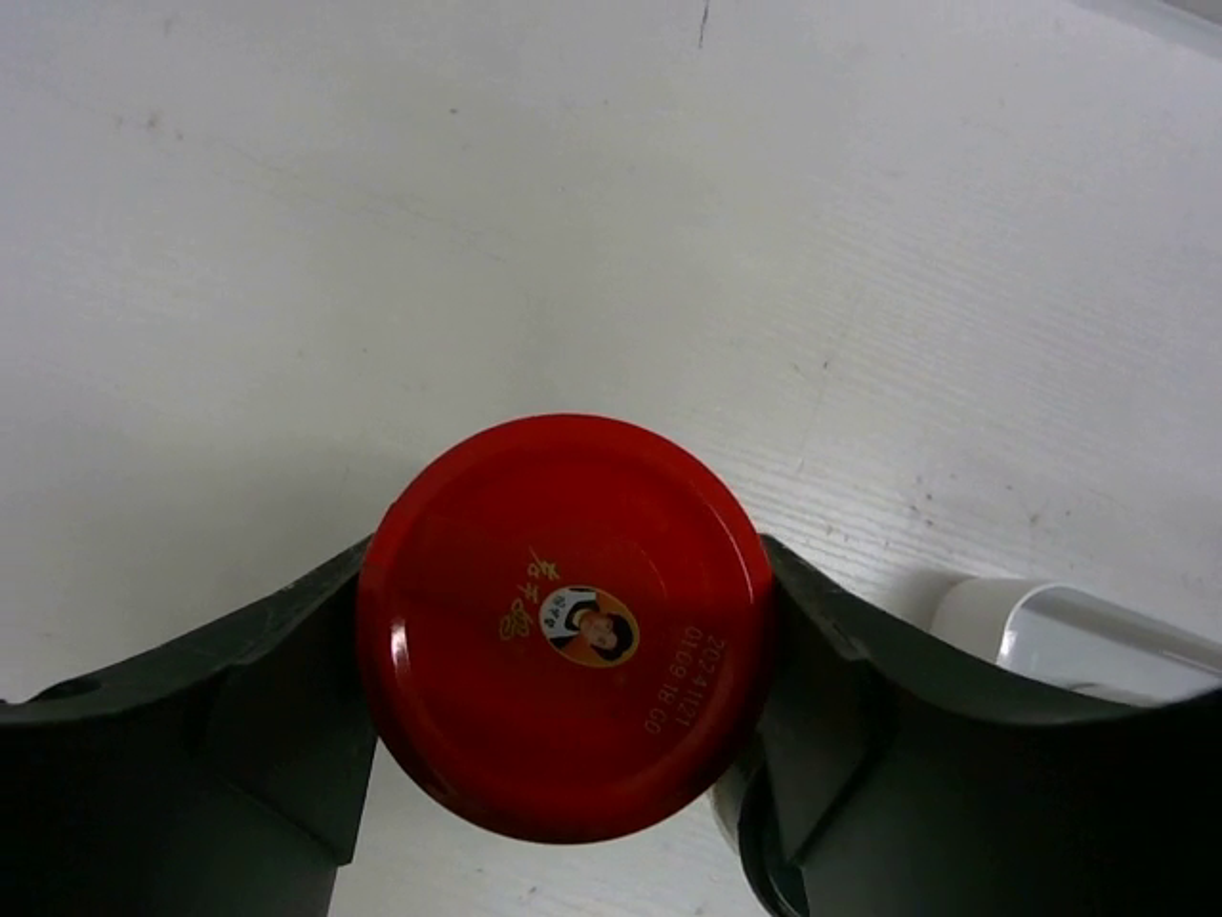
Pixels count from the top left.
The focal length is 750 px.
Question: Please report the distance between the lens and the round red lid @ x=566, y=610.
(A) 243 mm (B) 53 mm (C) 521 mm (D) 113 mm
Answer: (D) 113 mm

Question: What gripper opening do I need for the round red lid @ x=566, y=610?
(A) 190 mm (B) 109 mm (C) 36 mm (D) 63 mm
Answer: (D) 63 mm

